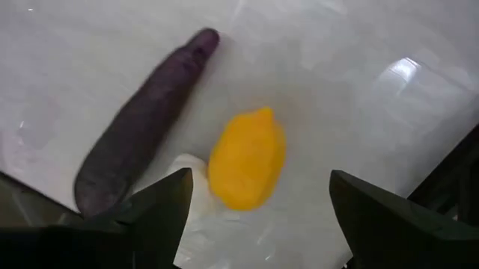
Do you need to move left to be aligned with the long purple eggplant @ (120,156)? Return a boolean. True
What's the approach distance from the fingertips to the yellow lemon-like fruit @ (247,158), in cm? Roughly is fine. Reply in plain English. Only counting the approach direction, the yellow lemon-like fruit @ (247,158) is forward of the fingertip plane by 4 cm.
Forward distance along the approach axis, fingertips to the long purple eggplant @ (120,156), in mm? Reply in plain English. Counting only the direction the gripper points, the long purple eggplant @ (120,156) is ahead of the jaw tips by 55 mm.
